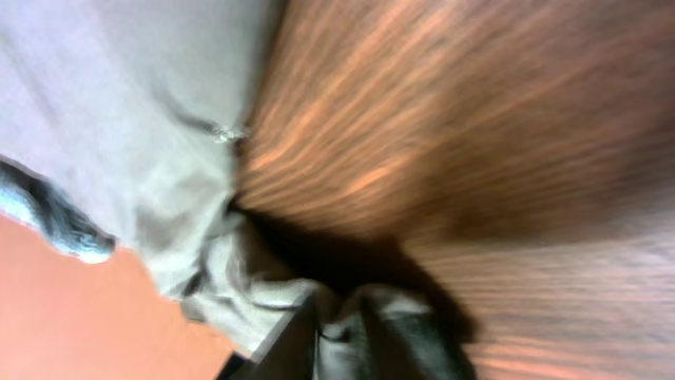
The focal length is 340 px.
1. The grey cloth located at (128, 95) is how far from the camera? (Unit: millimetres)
About 117 millimetres.
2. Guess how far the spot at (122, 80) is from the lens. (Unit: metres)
About 0.113 metres.
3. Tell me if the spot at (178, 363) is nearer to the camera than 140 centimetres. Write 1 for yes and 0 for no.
1
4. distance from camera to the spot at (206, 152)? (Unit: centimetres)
About 11.4 centimetres.
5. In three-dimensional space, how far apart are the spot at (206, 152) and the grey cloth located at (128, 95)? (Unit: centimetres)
About 3.4 centimetres.
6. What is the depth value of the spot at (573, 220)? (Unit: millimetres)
About 61 millimetres.
